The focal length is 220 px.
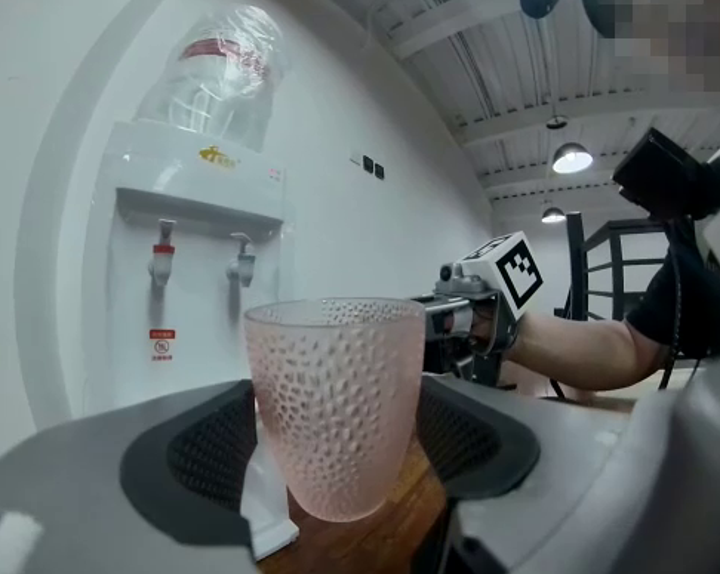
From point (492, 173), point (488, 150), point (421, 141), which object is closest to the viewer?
point (421, 141)

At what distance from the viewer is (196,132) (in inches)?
8.51

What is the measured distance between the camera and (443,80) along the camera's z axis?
6.716ft

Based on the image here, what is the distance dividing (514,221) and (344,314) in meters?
6.700

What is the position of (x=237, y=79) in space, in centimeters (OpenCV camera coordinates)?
(-21.8, -38.9, 27.6)

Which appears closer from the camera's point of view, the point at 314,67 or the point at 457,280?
the point at 457,280

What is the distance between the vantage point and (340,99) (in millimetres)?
1087

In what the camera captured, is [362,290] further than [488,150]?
No

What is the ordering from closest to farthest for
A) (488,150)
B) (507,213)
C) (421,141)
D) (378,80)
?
(378,80) < (421,141) < (488,150) < (507,213)

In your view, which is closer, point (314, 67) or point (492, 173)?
point (314, 67)

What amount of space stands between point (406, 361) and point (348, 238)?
1.126m

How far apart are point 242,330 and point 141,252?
188 millimetres

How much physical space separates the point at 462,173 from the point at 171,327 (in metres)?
3.933

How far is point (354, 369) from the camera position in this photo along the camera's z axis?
2.45 inches

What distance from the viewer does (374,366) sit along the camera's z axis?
0.064m

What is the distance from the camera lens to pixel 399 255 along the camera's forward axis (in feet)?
5.179

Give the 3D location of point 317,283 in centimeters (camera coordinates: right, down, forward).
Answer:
(-19.1, -1.6, 100.0)

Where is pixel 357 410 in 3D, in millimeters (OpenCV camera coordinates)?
(0, 38, 64)

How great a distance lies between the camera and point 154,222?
21.5cm

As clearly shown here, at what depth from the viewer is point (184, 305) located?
25.5 centimetres

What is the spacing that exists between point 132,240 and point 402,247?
61.09 inches

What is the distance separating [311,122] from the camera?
3.066 feet

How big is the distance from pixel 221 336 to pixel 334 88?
4.872ft
